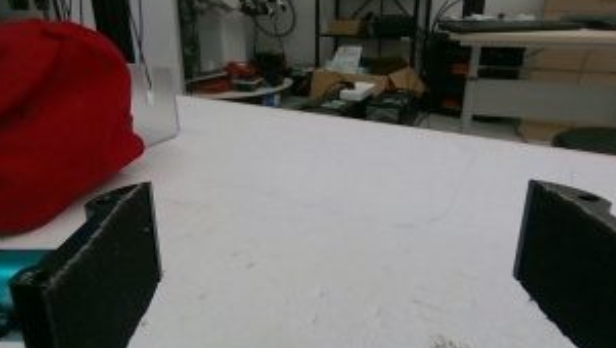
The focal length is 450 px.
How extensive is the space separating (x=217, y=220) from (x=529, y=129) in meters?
2.62

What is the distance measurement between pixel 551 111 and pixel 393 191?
1734 mm

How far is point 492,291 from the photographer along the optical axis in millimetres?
212

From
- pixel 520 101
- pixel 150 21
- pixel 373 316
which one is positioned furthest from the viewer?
pixel 150 21

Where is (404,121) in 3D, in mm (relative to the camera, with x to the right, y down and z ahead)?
(402, -218, 1897)

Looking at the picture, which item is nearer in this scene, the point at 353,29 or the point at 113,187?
the point at 113,187

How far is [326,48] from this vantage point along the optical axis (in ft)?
11.29

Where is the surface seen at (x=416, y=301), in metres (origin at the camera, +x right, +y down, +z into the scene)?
(0.050, 0.059, 0.205)

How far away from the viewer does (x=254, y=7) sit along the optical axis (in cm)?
305.9

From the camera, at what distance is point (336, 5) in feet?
11.09

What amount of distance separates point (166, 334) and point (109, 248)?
122 mm

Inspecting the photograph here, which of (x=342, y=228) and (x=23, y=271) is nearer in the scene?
(x=23, y=271)

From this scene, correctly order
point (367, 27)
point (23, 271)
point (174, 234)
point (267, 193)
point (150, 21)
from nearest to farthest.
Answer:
1. point (23, 271)
2. point (174, 234)
3. point (267, 193)
4. point (150, 21)
5. point (367, 27)

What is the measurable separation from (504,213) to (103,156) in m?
0.27

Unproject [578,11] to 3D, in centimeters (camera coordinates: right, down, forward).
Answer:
(127.5, -76.9, 216.6)

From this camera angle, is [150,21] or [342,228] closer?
[342,228]

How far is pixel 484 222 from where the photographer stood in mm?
275

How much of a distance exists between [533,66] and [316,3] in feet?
4.89

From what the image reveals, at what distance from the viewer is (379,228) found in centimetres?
26.7

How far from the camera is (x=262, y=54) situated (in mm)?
3394

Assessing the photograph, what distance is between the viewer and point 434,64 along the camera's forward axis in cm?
283.0

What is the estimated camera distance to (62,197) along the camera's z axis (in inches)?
10.98

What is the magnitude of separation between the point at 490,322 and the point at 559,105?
183.3cm
